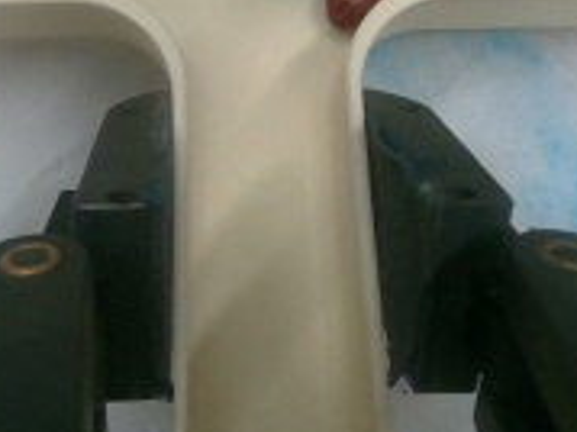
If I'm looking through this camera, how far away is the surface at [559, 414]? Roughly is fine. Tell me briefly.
In camera coordinates, the surface at [559, 414] has a depth of 7 cm.
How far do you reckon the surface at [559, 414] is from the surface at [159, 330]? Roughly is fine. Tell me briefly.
Measured point to point, the surface at [559, 414] and the surface at [159, 330] are 4 cm apart.
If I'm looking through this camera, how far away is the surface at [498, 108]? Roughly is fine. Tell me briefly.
The distance between the lens and the surface at [498, 108] is 12 cm.
